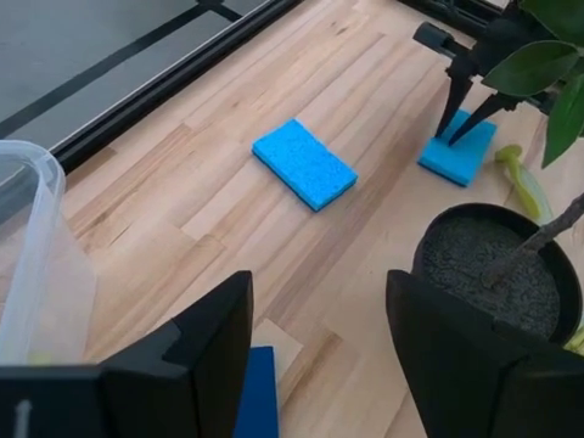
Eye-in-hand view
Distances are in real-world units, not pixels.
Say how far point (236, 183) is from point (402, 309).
340mm

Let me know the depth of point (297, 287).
367mm

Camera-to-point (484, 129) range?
483mm

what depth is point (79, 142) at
404mm

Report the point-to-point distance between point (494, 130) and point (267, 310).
356mm

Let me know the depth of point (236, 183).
418mm

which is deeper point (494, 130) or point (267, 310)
Point (494, 130)

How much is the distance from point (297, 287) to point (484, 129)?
311mm

